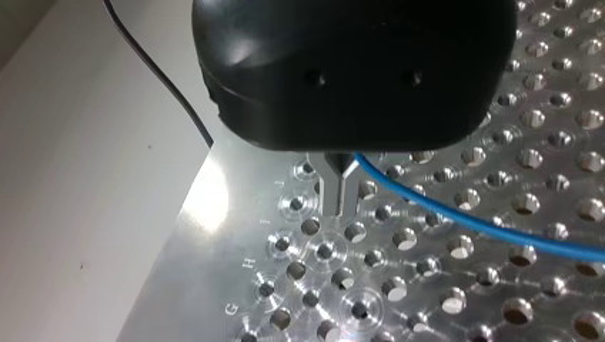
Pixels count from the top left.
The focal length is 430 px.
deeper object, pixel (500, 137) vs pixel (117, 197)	pixel (117, 197)
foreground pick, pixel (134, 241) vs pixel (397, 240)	pixel (397, 240)
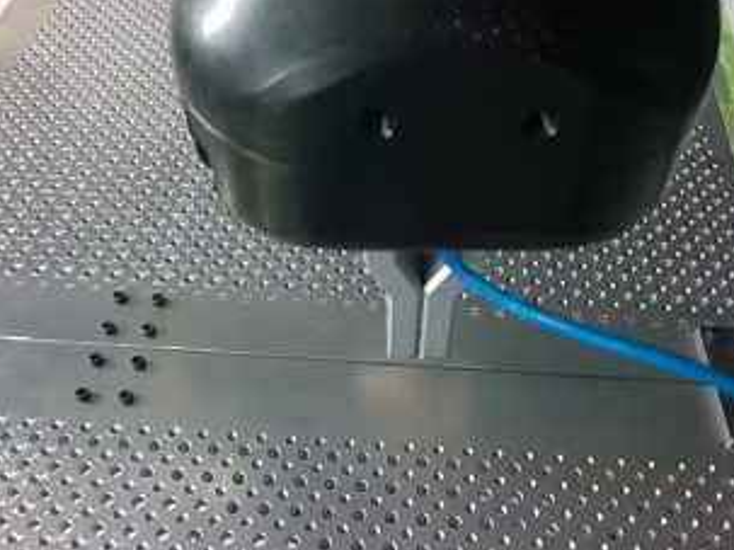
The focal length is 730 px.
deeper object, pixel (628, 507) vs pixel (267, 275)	pixel (267, 275)
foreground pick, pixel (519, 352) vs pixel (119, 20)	pixel (519, 352)
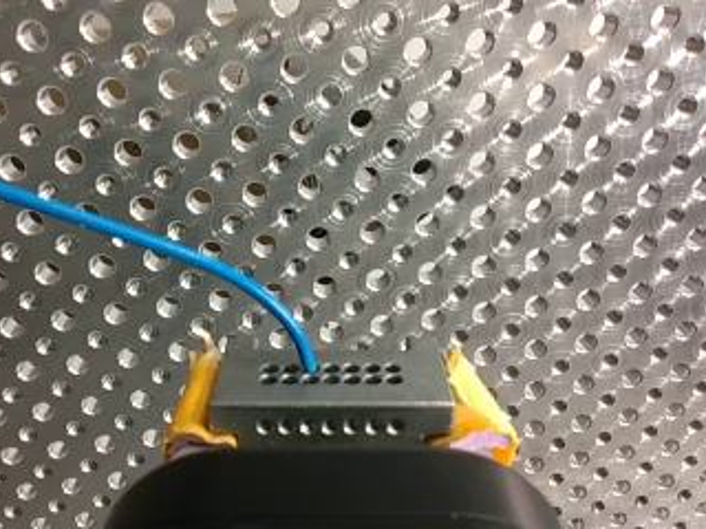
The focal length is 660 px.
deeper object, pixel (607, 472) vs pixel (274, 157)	pixel (607, 472)
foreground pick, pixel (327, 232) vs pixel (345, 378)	pixel (345, 378)
